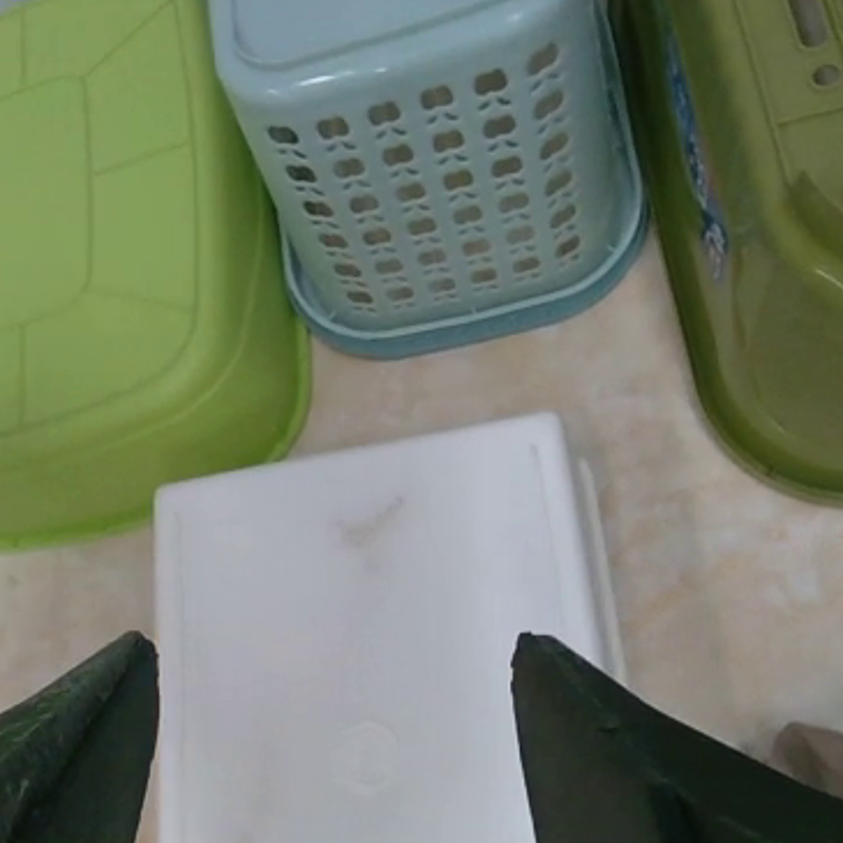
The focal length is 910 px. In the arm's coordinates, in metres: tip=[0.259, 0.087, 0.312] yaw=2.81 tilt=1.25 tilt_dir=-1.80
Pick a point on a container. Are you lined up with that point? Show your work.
Container: pixel (81, 340)
Going straight down, the gripper lands at: (520, 773)
Error right in the image ≈ -0.213 m
Error up in the image ≈ 0.224 m
Image right, in the arm's axes = (cos(yaw), sin(yaw)) = (cos(2.81), sin(2.81)) = (-0.946, 0.326)
Image up, in the arm's axes = (-sin(yaw), cos(yaw)) = (-0.326, -0.946)
Move = error right × image right + error up × image up = -0.213 × (-0.946, 0.326) + 0.224 × (-0.326, -0.946) = (0.128, -0.281) m
New position = tip + move = (0.259, 0.087) + (0.128, -0.281) = (0.387, -0.194) m
Distance to move = √(0.128² + (-0.281)²) = 0.309 m
Lined up (within 0.02 m)? 0.309 ≥ 0.02, so no
